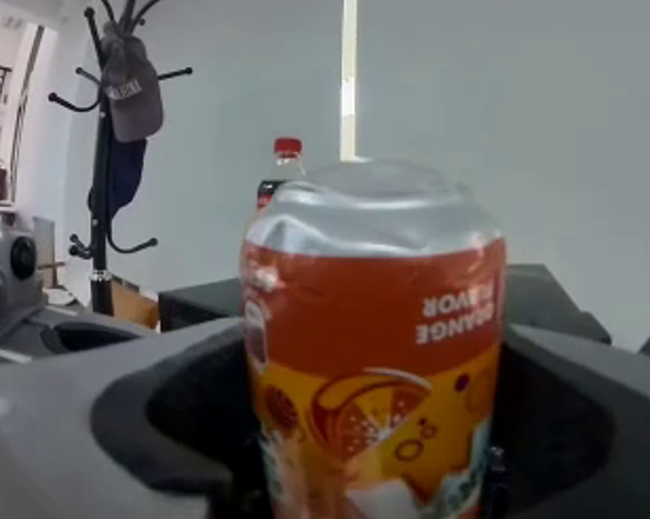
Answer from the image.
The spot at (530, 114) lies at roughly 21.8 inches from the camera.
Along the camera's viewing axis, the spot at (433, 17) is 24.4 inches out.
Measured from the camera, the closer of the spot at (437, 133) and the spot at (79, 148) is the spot at (437, 133).
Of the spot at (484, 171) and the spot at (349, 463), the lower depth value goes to the spot at (349, 463).
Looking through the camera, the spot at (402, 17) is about 26.2 inches away.
